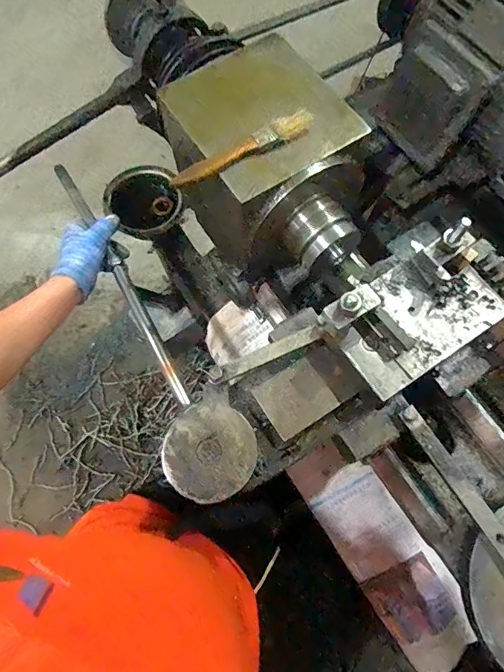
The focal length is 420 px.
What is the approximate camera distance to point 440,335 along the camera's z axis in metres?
0.45

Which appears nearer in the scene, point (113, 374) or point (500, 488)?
point (500, 488)

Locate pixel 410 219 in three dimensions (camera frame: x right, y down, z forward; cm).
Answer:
(27.7, -20.4, 73.4)

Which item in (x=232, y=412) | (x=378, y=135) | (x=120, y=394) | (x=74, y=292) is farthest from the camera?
(x=120, y=394)

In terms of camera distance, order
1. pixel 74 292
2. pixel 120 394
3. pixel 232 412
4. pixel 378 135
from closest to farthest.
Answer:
pixel 232 412 < pixel 74 292 < pixel 378 135 < pixel 120 394

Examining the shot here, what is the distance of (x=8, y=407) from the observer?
1.34 m

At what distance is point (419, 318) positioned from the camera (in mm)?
455

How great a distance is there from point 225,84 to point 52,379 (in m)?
1.19

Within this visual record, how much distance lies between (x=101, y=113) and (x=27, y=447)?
43.60 inches

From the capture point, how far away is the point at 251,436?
1.466 feet

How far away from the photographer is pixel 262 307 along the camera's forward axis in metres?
0.57

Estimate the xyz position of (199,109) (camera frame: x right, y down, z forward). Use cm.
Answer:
(-5.8, -25.2, 47.0)

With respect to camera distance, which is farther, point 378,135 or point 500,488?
point 378,135

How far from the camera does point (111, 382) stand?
1376mm

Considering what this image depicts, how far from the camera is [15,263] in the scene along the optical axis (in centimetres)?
70.5

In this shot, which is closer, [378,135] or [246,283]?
[246,283]

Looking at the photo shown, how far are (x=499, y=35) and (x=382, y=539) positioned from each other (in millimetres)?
630

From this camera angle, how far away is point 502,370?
628 millimetres

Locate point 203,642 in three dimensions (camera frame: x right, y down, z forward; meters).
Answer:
(-0.043, 0.275, 0.378)

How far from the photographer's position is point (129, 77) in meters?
0.56

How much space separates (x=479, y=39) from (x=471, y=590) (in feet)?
2.04

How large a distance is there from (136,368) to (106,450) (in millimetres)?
271

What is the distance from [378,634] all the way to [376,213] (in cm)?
67.9
